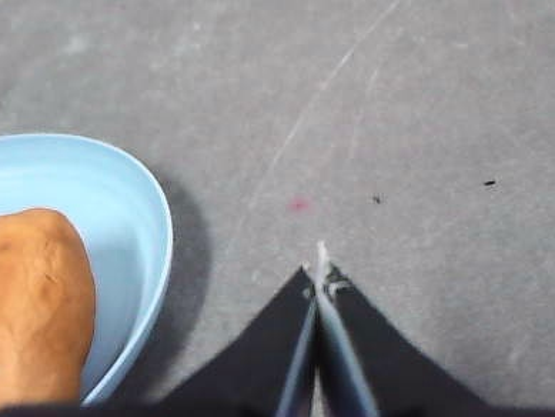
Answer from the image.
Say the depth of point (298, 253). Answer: approx. 28.4 centimeters
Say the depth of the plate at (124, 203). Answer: approx. 31.2 centimeters
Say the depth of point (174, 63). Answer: approx. 41.4 centimeters
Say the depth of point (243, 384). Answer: approx. 8.5 centimeters
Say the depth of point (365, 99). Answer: approx. 35.2 centimeters
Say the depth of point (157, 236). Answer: approx. 28.9 centimeters
